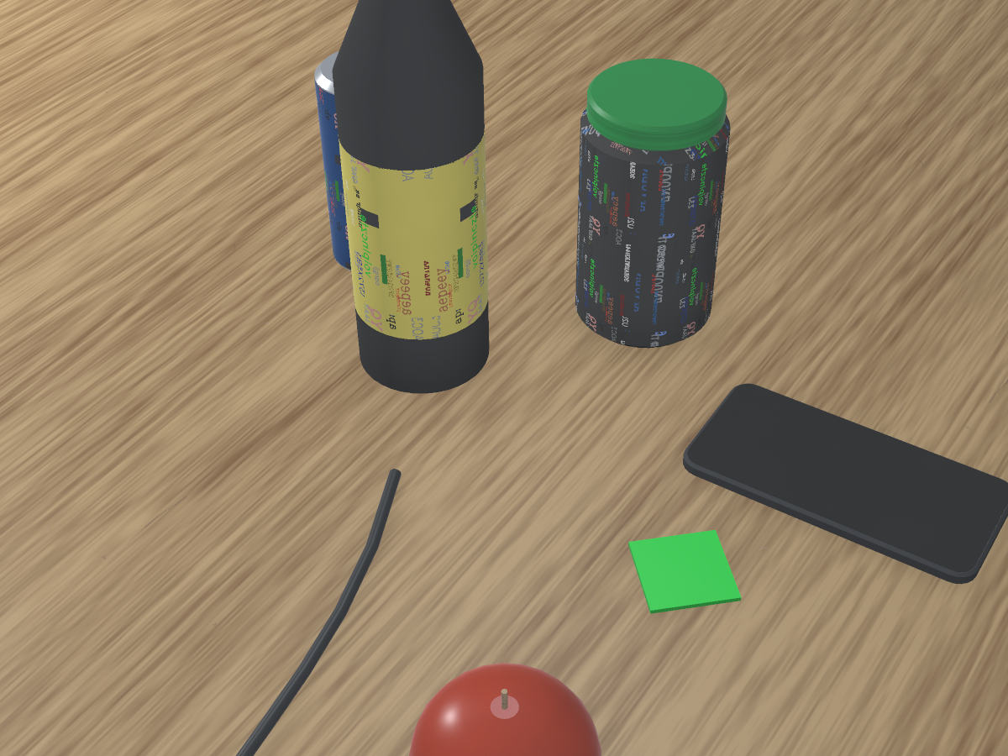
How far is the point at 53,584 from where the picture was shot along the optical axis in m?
0.737

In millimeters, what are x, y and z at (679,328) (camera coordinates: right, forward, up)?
(101, 857, 28)

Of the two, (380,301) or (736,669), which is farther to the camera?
(380,301)

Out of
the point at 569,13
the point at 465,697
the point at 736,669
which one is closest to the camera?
the point at 465,697

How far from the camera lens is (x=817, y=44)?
113.7 centimetres

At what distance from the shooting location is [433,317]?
2.641 feet

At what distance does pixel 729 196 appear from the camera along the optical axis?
3.231 feet

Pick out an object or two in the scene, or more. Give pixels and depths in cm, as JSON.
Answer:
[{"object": "jar", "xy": [650, 201], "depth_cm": 79.4}]

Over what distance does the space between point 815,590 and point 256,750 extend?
0.279 metres

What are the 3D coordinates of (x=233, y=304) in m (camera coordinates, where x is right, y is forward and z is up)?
(-0.165, 0.904, 0.045)

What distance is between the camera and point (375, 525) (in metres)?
0.756

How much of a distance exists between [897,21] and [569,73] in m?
0.271

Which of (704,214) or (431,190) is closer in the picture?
(431,190)

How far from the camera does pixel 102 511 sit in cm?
77.4

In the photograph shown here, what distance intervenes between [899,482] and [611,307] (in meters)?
0.189

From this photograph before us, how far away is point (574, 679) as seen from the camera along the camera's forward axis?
690mm

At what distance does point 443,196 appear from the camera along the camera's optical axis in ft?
2.484

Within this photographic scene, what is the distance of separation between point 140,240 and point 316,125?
17.0 centimetres
